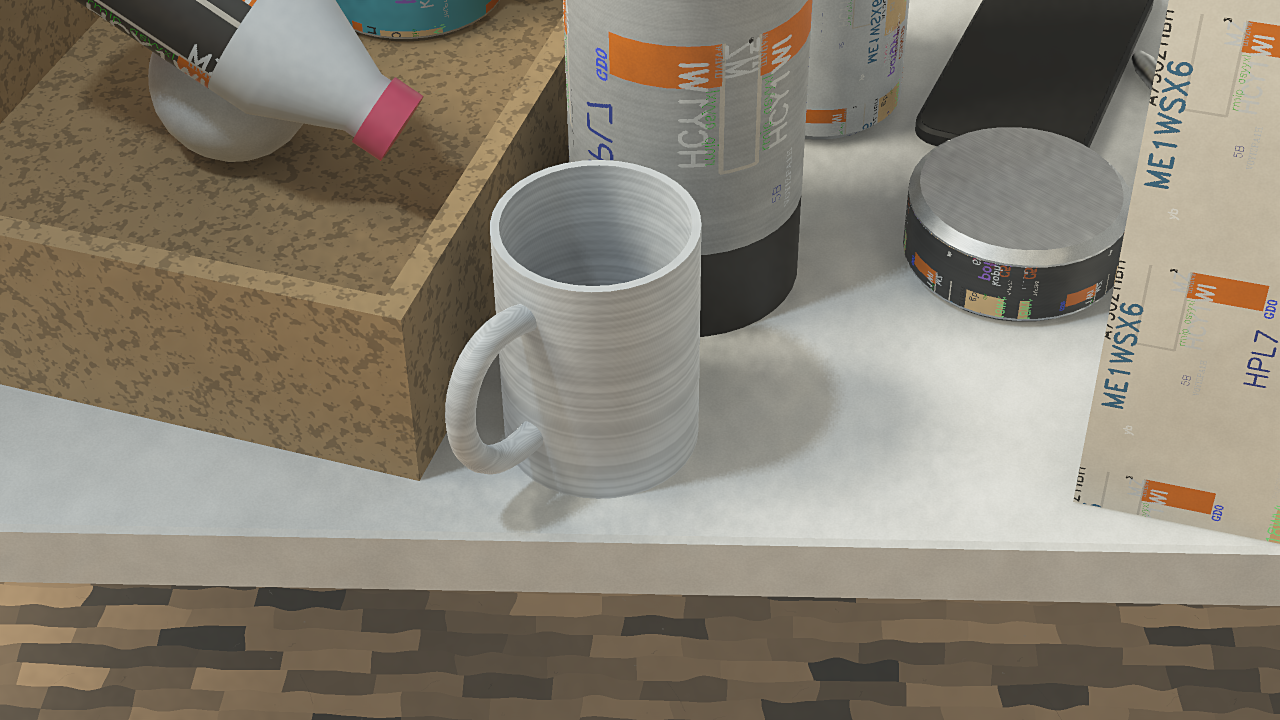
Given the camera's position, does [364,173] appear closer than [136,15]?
No

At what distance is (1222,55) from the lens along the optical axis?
58.3 cm

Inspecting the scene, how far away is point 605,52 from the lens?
70.5 cm

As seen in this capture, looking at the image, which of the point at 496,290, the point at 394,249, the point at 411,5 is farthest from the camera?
the point at 411,5

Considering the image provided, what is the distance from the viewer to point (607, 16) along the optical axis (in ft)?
2.28

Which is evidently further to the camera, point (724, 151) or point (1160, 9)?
point (1160, 9)

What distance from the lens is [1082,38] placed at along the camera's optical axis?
0.91 m

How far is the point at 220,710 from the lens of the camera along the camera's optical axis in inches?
68.39

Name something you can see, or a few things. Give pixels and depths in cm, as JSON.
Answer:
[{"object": "mug", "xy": [588, 346], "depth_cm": 66.9}]

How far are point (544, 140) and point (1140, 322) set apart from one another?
245 millimetres

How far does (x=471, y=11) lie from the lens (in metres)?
0.92

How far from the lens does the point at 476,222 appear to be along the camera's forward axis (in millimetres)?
727

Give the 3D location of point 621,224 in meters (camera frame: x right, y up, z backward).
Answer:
(-0.006, 0.047, -0.719)

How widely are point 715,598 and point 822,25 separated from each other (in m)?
1.06

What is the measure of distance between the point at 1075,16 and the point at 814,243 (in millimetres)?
195

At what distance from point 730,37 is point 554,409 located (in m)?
0.14

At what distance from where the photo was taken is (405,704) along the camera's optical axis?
1740mm

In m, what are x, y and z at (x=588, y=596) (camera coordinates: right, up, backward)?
(-0.046, -0.209, -1.827)
